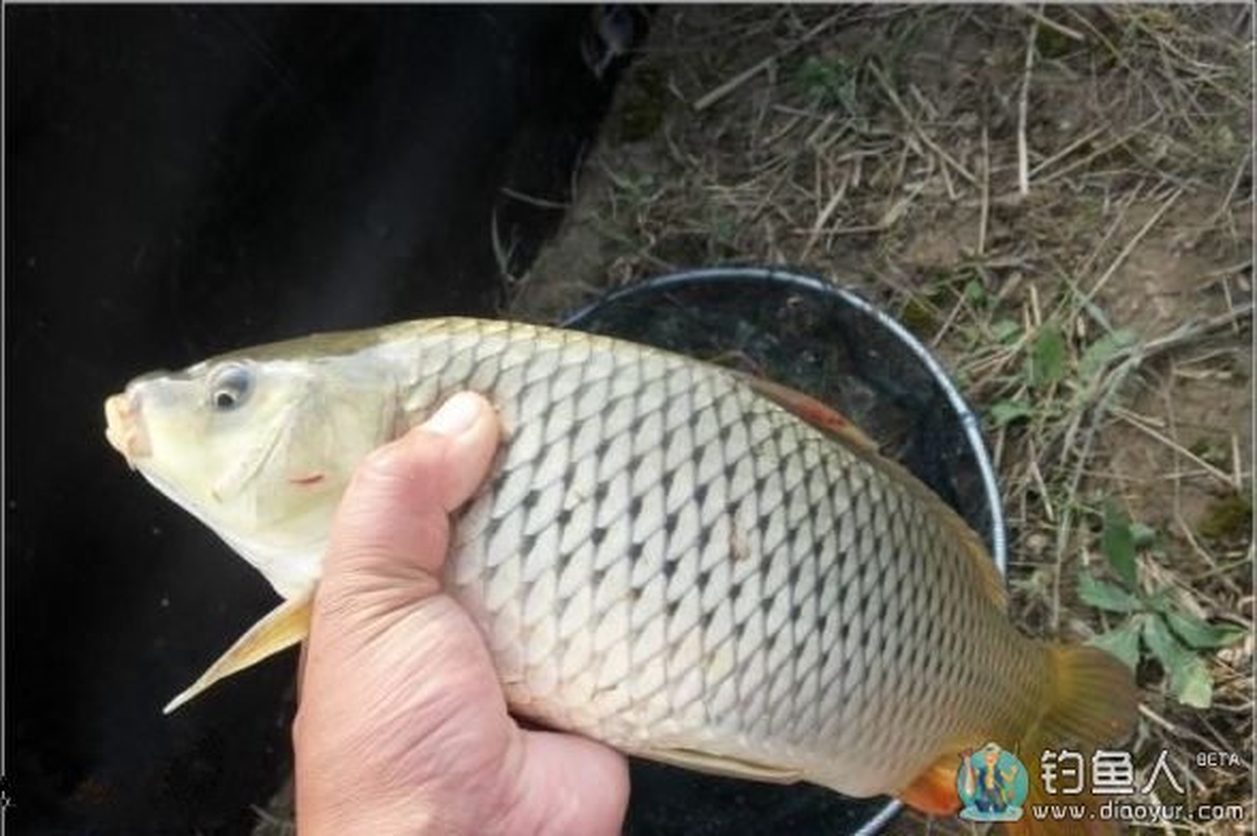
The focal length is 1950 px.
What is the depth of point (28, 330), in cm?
82.2
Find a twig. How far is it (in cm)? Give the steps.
Pixel: (1027, 110)
Opposite edges: (1022, 195), (1040, 5)
Span in the image = √((1040 − 1022)² + (195 − 5)²) = 191 px
True span ≈ 10.0 cm
Depth = focal length × true span / span in the image = 1950 × 10.0 / 191 = 102.1 cm
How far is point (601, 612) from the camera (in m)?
0.690
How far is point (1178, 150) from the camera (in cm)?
99.3
